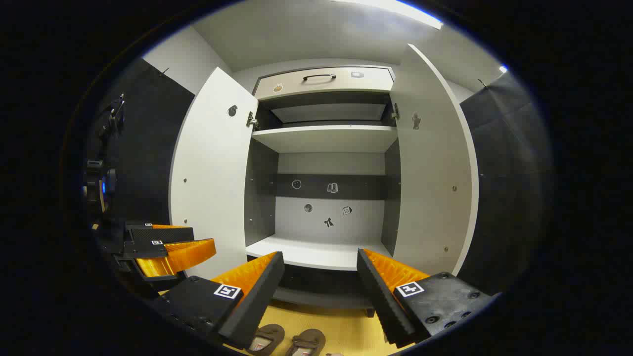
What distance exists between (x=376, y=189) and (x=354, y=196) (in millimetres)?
103

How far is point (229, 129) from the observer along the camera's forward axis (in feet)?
1.268

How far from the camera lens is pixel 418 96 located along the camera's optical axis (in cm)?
25.1

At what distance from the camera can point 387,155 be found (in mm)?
620

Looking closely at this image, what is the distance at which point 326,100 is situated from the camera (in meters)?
0.532

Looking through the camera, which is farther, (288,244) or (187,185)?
(288,244)

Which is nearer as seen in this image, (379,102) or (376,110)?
(379,102)

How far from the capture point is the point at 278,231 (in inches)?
28.03

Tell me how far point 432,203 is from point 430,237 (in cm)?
7.3

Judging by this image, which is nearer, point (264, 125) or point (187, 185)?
point (187, 185)

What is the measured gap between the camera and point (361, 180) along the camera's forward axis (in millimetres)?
674

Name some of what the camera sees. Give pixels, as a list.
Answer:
- yellowish wood-look floor (340, 326)

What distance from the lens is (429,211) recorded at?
0.822 ft

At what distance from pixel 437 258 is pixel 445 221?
0.253 feet

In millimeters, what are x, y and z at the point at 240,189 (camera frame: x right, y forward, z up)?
(-243, 455, -26)

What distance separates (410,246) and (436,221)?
12.8 centimetres

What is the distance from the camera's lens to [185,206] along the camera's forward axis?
0.807ft

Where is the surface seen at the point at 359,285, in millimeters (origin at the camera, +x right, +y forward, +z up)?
(168, 488, -466)
